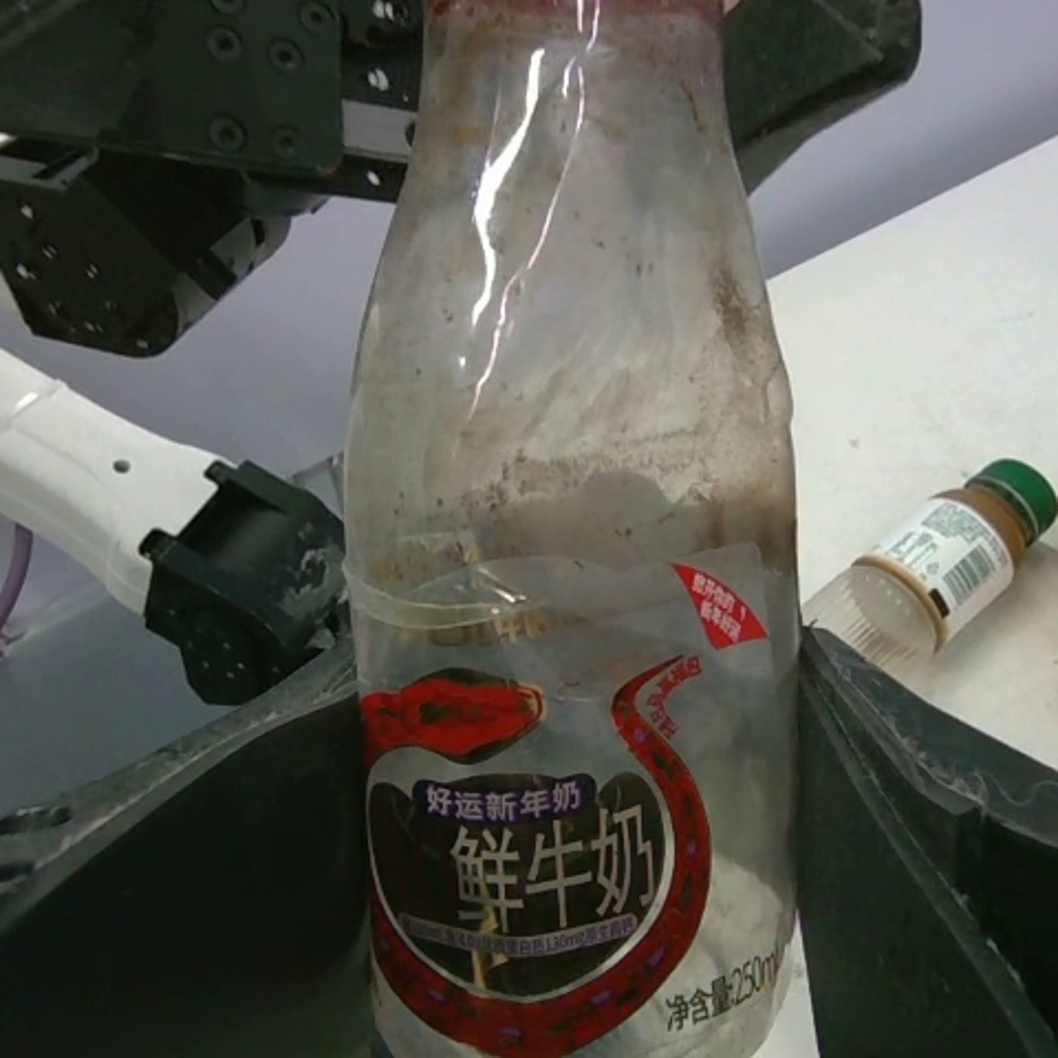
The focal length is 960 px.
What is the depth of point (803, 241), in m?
0.789
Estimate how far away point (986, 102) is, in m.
0.786
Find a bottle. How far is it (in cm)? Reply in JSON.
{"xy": [567, 446], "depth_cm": 9.5}
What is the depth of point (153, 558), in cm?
40.1
